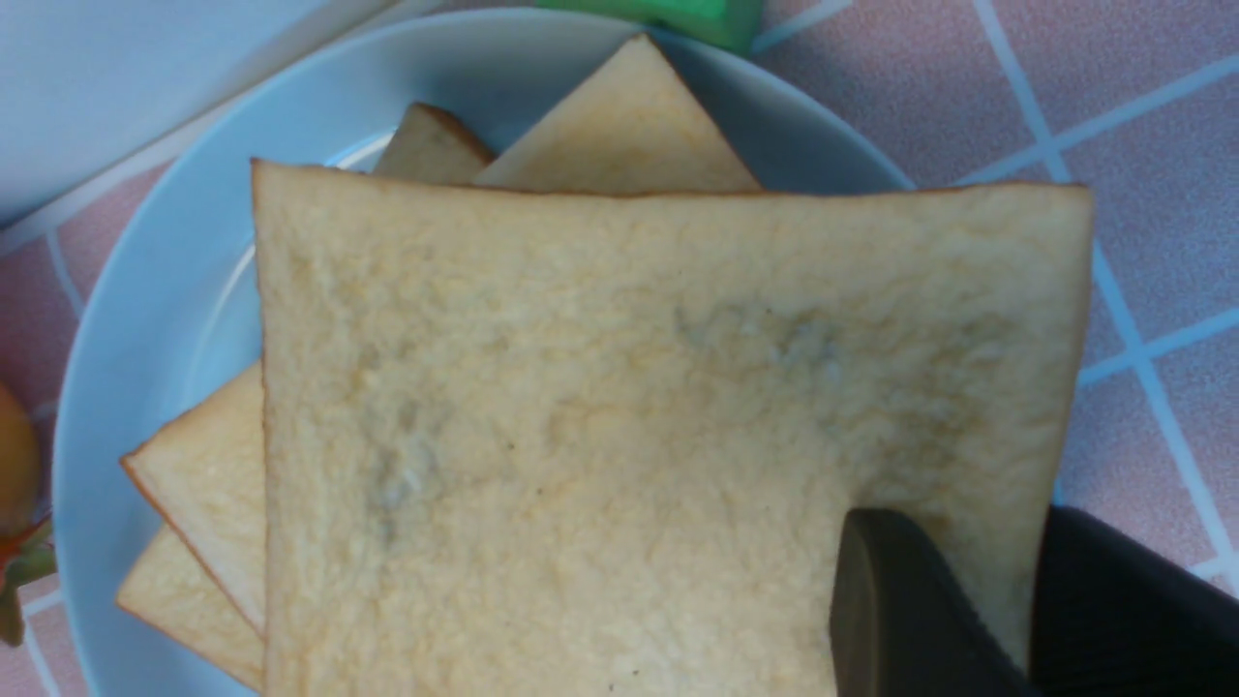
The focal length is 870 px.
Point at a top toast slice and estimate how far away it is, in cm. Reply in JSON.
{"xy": [581, 437], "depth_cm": 11.3}
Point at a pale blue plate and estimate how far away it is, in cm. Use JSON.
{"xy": [125, 339], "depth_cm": 17.8}
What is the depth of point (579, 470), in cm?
11.4
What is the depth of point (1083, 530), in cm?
10.8
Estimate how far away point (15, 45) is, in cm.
16.0
